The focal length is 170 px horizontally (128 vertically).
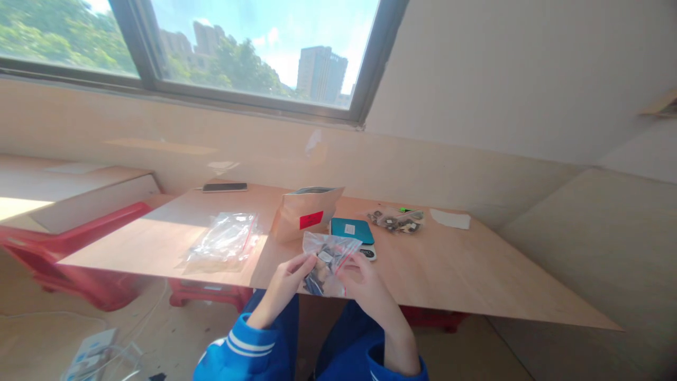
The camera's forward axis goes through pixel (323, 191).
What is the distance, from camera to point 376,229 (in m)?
0.59

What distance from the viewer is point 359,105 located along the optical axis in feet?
1.87

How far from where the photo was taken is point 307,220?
432 millimetres

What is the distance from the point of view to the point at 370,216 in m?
0.63

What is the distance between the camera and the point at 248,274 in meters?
0.38

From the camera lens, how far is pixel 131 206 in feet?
2.28

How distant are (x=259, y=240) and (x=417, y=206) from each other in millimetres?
699

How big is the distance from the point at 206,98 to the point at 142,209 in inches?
25.21

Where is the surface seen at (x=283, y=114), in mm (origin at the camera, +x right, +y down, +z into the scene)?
(-142, -362, 597)

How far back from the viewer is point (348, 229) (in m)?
0.54

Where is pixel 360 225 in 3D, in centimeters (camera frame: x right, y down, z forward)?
(12.3, 15.1, 56.4)

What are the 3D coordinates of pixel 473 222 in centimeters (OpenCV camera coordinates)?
(63.3, 17.4, 71.2)

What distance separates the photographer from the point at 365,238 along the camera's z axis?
1.632ft

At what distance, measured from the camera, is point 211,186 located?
0.68m

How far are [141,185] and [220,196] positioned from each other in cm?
39.2

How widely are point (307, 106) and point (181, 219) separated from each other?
638 millimetres
